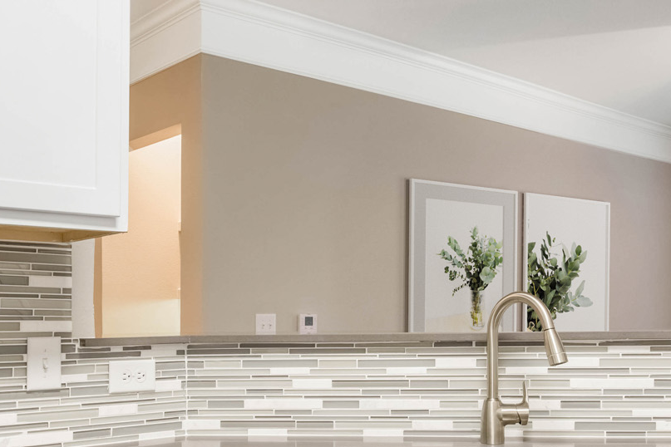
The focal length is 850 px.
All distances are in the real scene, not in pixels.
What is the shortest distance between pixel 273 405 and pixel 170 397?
0.82 feet

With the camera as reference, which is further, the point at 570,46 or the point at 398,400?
the point at 570,46

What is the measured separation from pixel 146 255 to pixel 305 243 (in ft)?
3.26

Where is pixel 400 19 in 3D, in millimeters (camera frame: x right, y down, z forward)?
(279, -893, 3970)

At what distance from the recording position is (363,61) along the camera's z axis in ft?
13.8

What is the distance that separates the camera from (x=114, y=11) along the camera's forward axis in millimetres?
1692

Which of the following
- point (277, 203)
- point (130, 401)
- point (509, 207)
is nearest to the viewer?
point (130, 401)

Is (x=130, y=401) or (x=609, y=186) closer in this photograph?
(x=130, y=401)

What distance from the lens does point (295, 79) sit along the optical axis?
3910mm

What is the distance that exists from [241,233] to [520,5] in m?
1.54

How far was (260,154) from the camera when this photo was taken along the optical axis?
3741mm

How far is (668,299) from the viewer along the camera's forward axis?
6080mm

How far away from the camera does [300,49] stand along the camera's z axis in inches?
155

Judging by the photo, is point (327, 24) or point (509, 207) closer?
point (327, 24)

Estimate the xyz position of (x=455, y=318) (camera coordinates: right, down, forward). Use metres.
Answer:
(0.61, 0.50, 4.41)

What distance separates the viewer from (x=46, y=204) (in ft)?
5.08

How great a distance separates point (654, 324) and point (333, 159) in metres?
3.05

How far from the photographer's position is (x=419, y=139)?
14.5 feet

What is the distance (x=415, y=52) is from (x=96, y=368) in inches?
114

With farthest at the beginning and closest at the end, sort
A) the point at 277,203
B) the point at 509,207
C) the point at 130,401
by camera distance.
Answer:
1. the point at 509,207
2. the point at 277,203
3. the point at 130,401

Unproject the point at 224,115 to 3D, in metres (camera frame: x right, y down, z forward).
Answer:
(-0.47, -0.44, 3.64)

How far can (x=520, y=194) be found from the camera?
4.95 m

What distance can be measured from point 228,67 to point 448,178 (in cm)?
141
